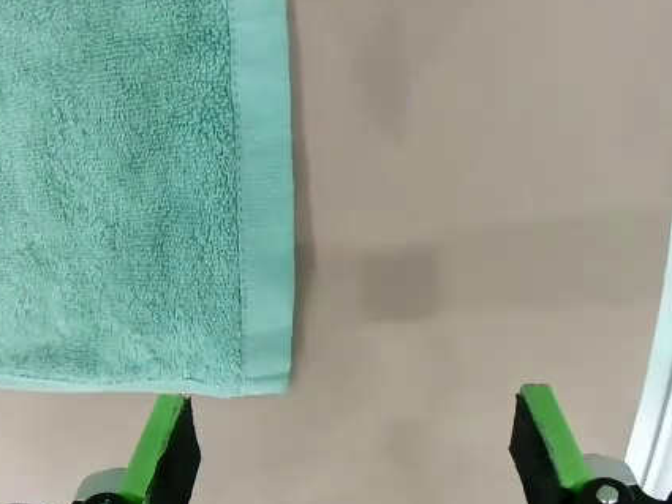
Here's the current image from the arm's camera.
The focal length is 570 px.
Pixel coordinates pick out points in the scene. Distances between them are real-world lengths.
The estimated distance from the spot at (655, 67) to the spot at (606, 386) is 0.13 metres.
The 3D distance between the spot at (109, 236) and the spot at (595, 272) comes to 0.18 metres.
Comparing the spot at (427, 89) with the spot at (606, 386), the object at greater depth is the spot at (606, 386).
The range from the camera to the spot at (595, 272) is 0.20 metres.
The picture puts the spot at (24, 386) at a depth of 0.22 metres.
